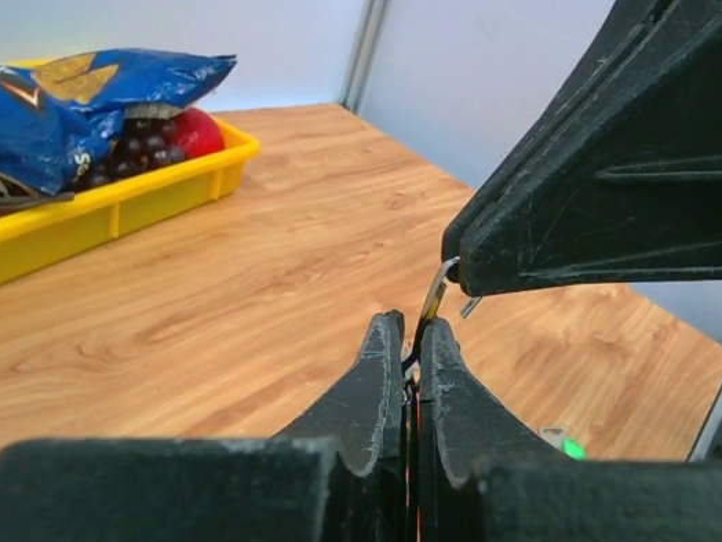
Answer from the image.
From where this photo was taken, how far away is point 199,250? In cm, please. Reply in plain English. Measured from the camera, point 199,250 is 56.7 cm away.
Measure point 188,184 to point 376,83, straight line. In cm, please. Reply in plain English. The segment joining point 188,184 and point 376,83 has a length of 53.4 cm.
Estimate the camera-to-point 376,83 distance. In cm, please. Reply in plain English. Looking through the camera, point 376,83 is about 101.9 cm away.
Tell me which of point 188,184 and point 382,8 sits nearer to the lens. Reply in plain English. Between point 188,184 and point 382,8, the one closer to the camera is point 188,184.
